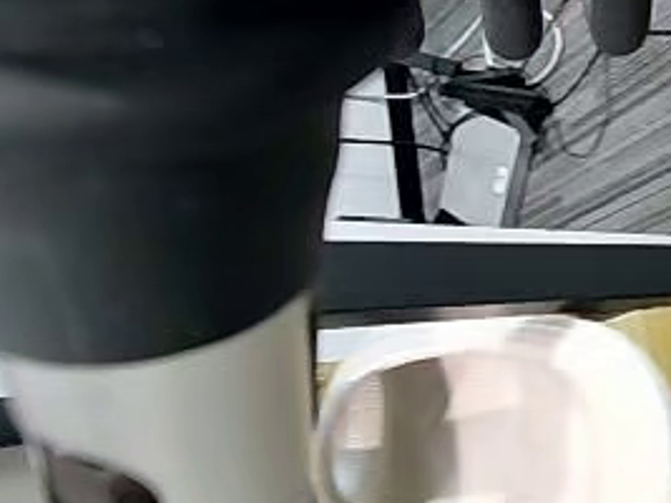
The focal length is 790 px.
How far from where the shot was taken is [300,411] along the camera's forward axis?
0.248ft

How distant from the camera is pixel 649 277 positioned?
334mm

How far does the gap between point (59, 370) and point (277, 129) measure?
0.025 m

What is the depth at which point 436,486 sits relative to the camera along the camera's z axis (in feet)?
1.272

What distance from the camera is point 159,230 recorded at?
56 millimetres

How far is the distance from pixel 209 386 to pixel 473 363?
31.7 centimetres

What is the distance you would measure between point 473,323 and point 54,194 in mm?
330

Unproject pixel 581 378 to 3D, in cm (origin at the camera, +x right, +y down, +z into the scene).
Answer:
(9.7, 5.1, 30.6)

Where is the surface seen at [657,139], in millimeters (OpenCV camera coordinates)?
(364, -126, 852)

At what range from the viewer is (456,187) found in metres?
1.147

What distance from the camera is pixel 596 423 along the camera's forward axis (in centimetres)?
29.9

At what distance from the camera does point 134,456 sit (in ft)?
0.226

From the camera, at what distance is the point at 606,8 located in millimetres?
177

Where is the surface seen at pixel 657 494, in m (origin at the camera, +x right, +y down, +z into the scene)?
(0.117, 0.090, 0.281)

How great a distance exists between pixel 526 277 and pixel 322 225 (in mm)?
252

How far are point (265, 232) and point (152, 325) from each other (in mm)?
10

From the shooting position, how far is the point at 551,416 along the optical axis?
0.323m
